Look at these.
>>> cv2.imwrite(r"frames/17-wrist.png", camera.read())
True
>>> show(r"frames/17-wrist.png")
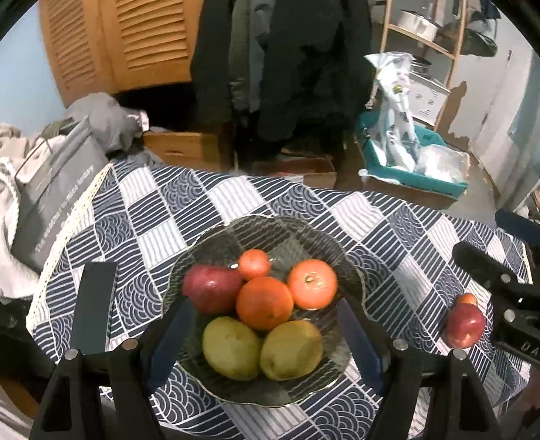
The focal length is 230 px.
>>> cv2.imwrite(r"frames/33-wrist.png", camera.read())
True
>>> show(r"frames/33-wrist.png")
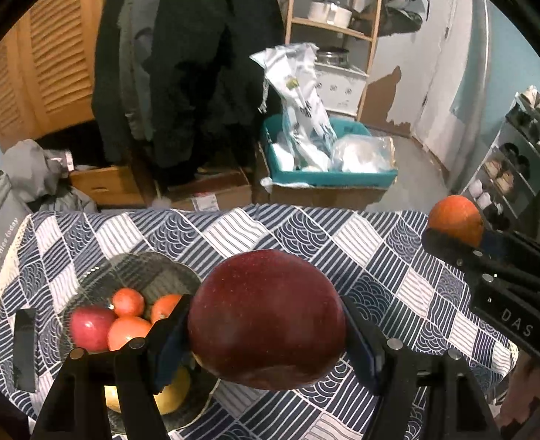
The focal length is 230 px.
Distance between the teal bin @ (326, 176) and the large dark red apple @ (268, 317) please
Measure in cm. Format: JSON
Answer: {"answer_cm": 48.3}
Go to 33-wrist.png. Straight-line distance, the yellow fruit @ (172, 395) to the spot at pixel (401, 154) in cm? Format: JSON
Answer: {"answer_cm": 176.4}
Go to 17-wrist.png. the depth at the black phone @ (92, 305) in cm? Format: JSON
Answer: {"answer_cm": 25.0}
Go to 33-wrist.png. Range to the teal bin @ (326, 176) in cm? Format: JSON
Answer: {"answer_cm": 52.0}
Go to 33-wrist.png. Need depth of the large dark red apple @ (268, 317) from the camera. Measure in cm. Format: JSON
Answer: {"answer_cm": 7.6}
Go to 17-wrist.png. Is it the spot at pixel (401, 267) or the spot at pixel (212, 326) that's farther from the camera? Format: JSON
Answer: {"answer": "spot at pixel (401, 267)"}
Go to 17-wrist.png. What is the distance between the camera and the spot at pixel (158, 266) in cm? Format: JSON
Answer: {"answer_cm": 31.1}
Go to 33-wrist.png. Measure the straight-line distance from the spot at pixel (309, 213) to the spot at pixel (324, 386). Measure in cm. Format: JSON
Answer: {"answer_cm": 26.5}
